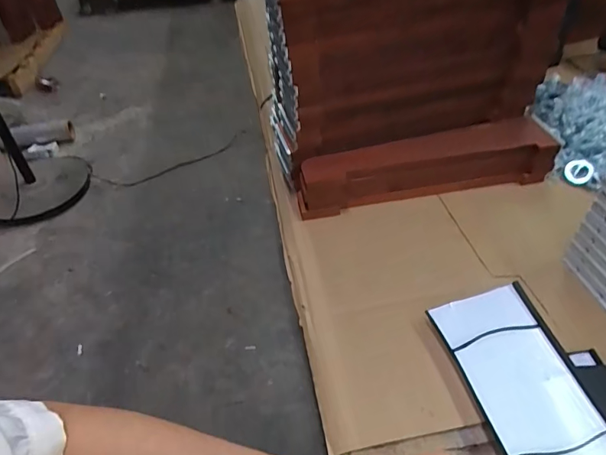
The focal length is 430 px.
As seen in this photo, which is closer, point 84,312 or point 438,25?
point 438,25

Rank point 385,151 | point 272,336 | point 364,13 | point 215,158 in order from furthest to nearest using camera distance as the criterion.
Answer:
point 215,158
point 272,336
point 385,151
point 364,13

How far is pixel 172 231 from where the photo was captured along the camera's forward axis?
61.82 inches

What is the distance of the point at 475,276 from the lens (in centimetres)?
50.5

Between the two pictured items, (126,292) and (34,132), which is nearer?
(126,292)

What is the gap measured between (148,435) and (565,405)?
1.100 feet

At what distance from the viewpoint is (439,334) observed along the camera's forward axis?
43.5 cm

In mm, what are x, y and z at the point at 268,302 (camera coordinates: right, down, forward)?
(-109, 237, 1371)

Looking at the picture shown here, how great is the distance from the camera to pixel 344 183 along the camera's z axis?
0.56 metres

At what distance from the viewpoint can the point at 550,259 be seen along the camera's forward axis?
0.52 meters

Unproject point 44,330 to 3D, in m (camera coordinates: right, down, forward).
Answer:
(-0.761, 0.304, 1.269)

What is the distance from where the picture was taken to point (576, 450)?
345mm

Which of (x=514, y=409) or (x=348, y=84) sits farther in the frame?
(x=348, y=84)

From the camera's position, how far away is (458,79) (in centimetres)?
58.7

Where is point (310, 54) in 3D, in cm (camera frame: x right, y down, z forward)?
(0.9, -19.9, 49.8)

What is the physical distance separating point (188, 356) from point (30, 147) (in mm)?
1376

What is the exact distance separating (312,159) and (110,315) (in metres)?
1.00

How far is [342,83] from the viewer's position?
1.775 ft

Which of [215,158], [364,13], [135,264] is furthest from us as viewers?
[215,158]

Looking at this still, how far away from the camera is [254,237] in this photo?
1603 millimetres

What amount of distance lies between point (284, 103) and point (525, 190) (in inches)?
14.00

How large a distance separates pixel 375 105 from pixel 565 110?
359 millimetres

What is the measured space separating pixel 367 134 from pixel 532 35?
0.747ft
